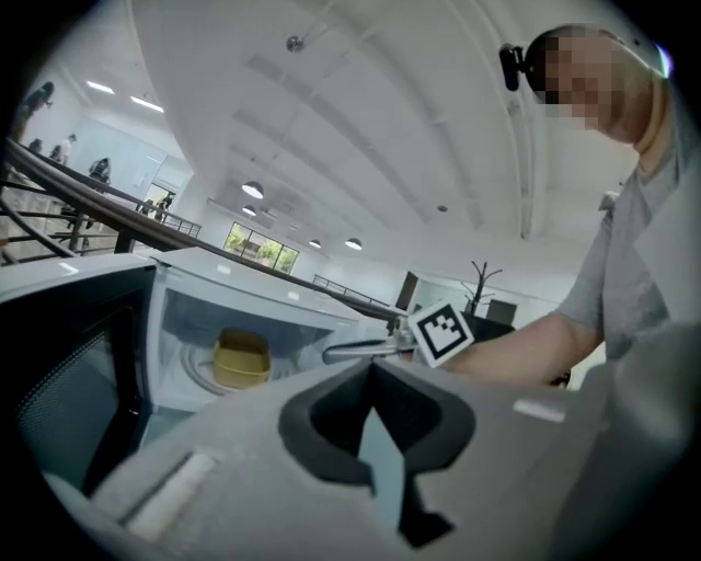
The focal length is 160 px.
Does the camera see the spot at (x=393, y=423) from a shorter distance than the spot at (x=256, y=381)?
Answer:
yep
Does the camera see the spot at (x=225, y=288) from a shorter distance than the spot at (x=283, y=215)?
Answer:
yep
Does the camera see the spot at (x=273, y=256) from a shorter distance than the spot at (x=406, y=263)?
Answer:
nope
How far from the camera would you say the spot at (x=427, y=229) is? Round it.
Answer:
5.0 metres
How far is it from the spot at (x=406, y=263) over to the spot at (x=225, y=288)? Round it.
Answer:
5.4 metres
